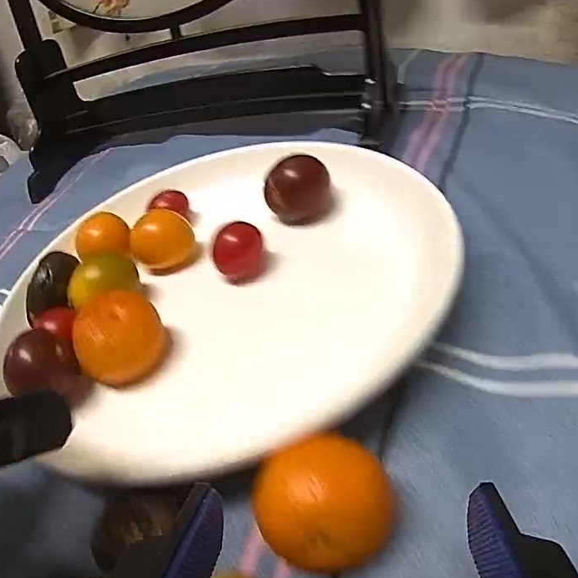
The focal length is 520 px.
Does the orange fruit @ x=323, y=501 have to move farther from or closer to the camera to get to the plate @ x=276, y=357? Farther
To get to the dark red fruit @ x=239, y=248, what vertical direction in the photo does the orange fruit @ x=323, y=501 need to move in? Up
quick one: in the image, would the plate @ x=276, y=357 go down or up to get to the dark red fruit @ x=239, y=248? Up
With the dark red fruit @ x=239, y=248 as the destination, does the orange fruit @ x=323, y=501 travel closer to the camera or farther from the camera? Farther
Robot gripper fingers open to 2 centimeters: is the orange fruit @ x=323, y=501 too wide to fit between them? Yes
